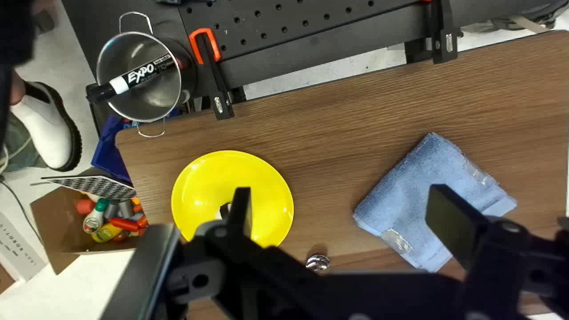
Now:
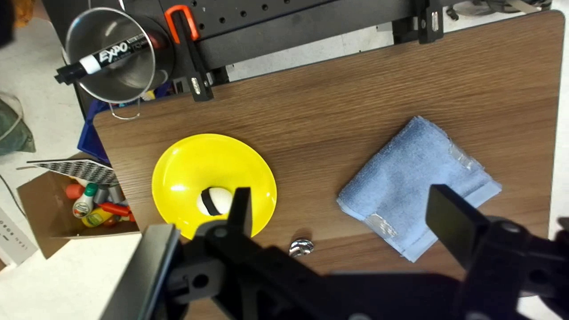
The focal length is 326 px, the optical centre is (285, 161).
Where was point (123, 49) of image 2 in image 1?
[150, 70]
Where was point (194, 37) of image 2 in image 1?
[217, 58]
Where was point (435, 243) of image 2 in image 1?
[451, 259]
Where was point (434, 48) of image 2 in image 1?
[447, 67]
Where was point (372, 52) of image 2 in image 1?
[386, 71]
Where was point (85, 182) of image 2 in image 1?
[96, 197]
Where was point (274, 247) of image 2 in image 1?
on the gripper
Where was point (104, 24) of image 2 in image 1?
[131, 46]
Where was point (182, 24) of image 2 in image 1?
[205, 46]
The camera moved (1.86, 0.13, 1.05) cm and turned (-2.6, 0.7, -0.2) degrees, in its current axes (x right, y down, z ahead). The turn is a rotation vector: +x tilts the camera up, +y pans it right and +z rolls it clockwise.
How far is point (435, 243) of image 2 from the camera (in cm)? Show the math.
Match in image 1: (451, 259)
Lens distortion: small
Without the rotation = (451, 259) rotated by (2.6, -0.7, 0.2) degrees = (444, 243)
Disparity in x = 444 − 435 = 9 px, too small to triangulate
Depth ≈ 53.3 cm
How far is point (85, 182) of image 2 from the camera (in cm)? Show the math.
Match in image 1: (96, 197)
Lens distortion: small
Without the rotation = (96, 197) rotated by (2.6, -0.7, 0.2) degrees = (91, 182)
Disparity in x = 91 − 85 = 6 px, too small to triangulate
Depth ≈ 129.1 cm
